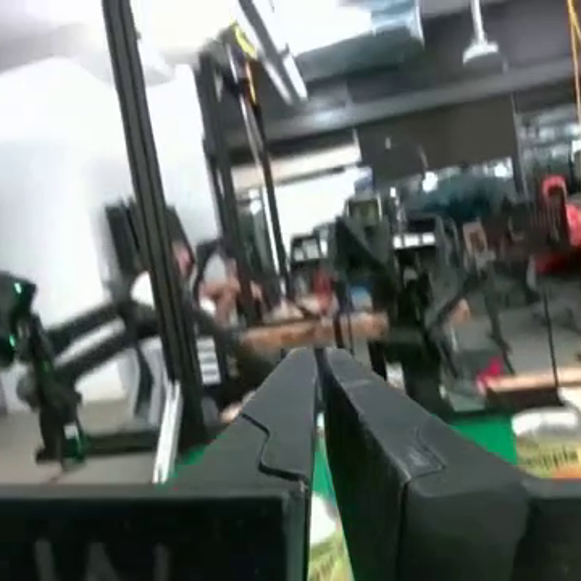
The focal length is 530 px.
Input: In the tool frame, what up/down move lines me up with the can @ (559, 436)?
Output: Down: 20.5cm
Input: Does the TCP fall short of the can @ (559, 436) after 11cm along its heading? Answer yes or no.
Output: Yes
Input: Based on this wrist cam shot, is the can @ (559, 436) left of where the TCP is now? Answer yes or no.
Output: No
